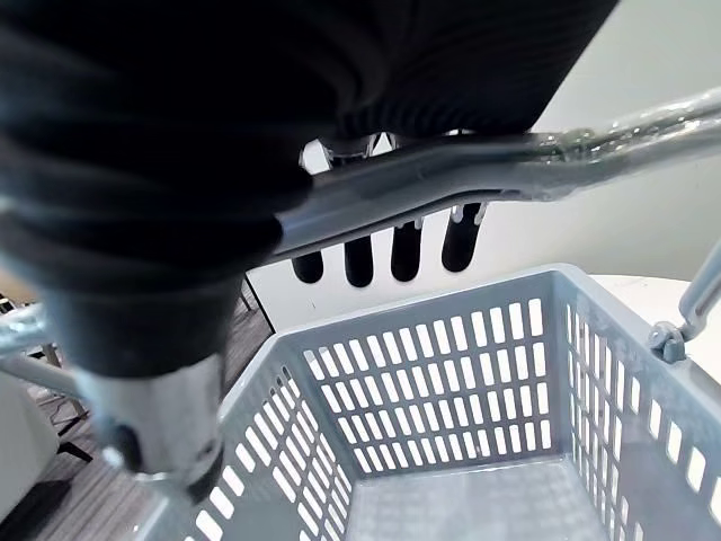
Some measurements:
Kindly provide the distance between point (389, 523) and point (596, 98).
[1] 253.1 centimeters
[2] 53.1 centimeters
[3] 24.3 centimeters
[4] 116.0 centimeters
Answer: 2
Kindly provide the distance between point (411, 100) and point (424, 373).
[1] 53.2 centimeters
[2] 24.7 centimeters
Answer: 2
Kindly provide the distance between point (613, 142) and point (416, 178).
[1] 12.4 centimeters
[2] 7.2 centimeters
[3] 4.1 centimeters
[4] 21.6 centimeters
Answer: 3
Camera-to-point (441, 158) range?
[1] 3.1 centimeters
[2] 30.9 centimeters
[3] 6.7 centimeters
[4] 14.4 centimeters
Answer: 3
